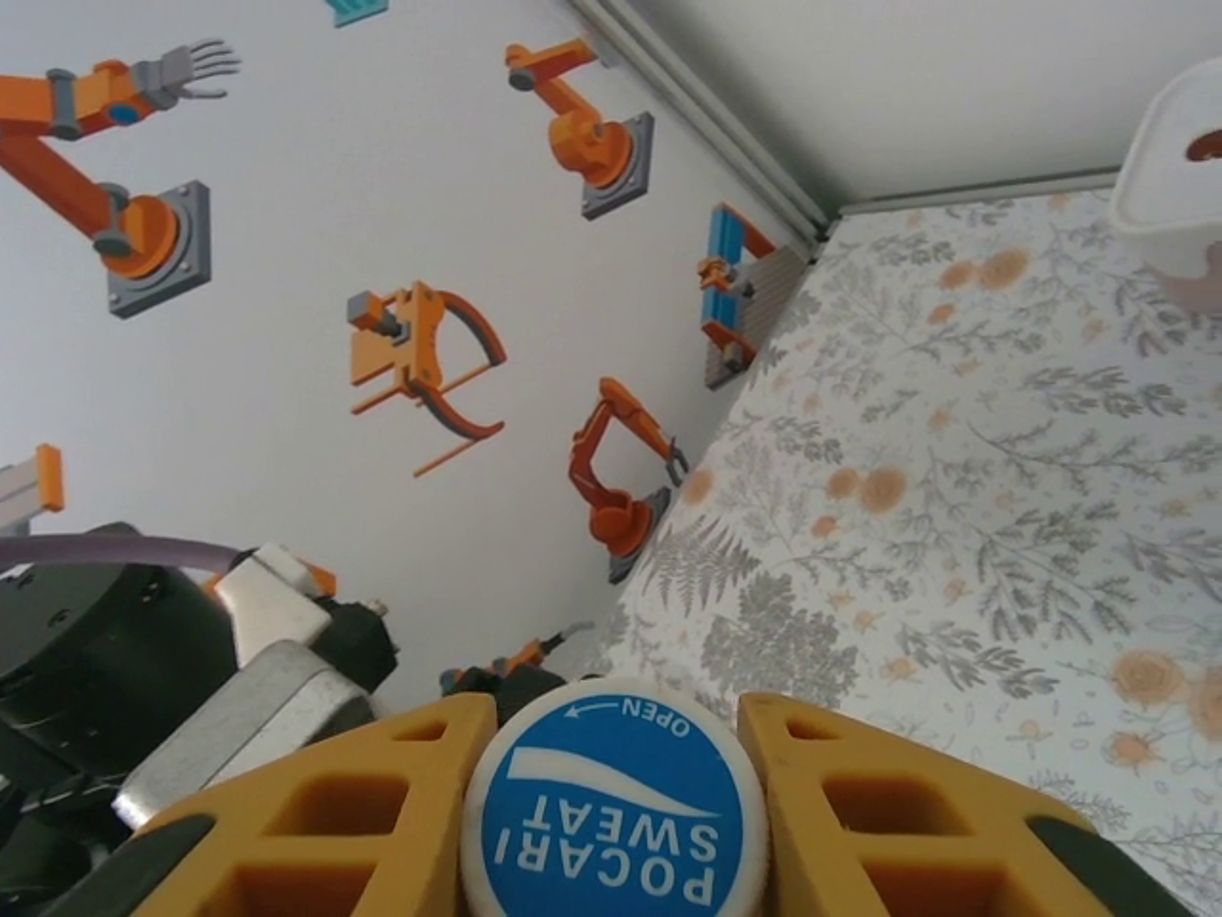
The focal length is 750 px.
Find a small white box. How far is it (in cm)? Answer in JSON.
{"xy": [1165, 211], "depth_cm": 41.3}
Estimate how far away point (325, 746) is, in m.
0.077
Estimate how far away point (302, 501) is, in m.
0.683
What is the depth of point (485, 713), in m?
0.087
